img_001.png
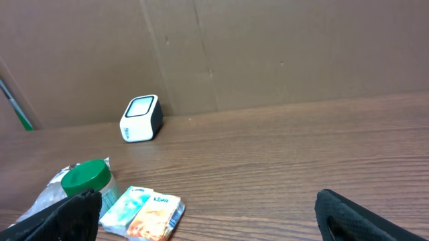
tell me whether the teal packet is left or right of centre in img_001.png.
left
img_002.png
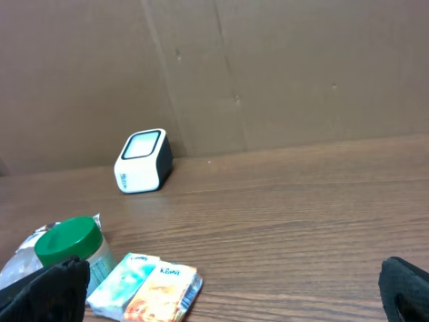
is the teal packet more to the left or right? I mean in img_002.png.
left
